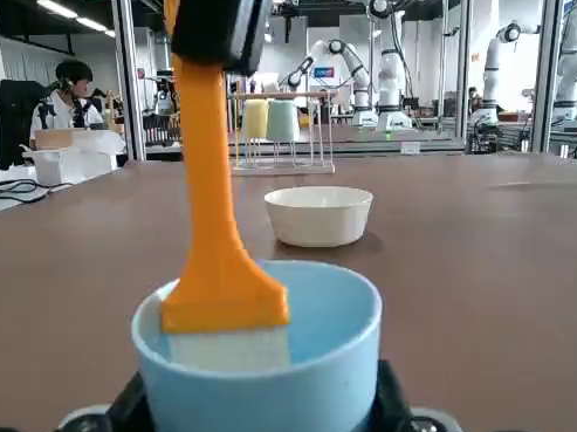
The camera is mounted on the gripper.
whats the distance gripper tips -> the brush at (219,221)
Round it.
approx. 6 centimetres
What's the distance from the claw tips to the light-blue cup at (262,410)? Round it.
approx. 5 centimetres
